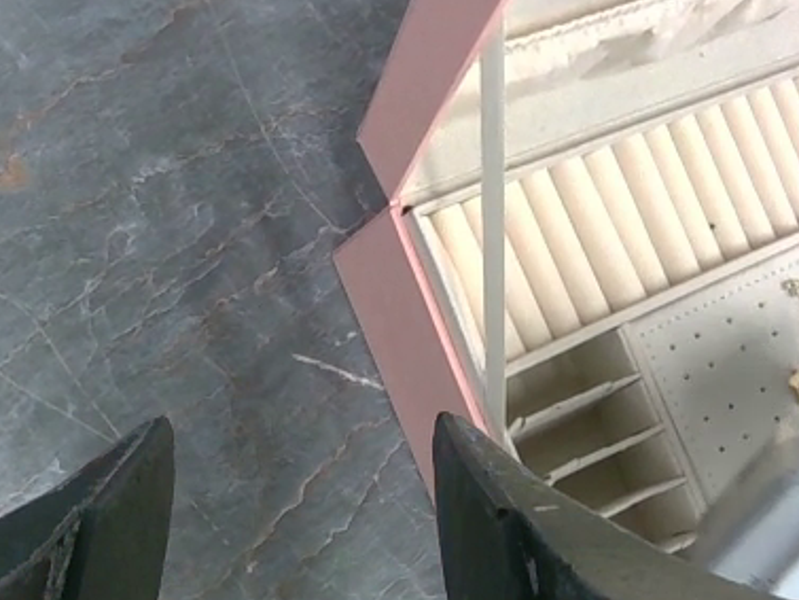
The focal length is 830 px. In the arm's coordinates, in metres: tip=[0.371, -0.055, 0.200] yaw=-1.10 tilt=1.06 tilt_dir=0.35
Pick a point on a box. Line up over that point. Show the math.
Box: pixel (638, 124)
Spot straight below the gripper: (206, 456)
Gap right in the picture ≈ 0.148 m
Gap up in the picture ≈ 0.119 m
Picture right, in the arm's axes = (cos(yaw), sin(yaw)) = (cos(-1.10), sin(-1.10)) = (0.454, -0.891)
Picture up, in the arm's axes = (-sin(yaw), cos(yaw)) = (0.891, 0.454)
Move = gap right * picture right + gap up * picture up = 0.148 * (0.454, -0.891) + 0.119 * (0.891, 0.454) = (0.173, -0.078) m
Target = tip + move = (0.371, -0.055) + (0.173, -0.078) = (0.544, -0.133) m
Length of the move = sqrt(0.173^2 + (-0.078)^2) = 0.190 m
Already lined up (within 0.02 m)? 0.190 >= 0.02, so no
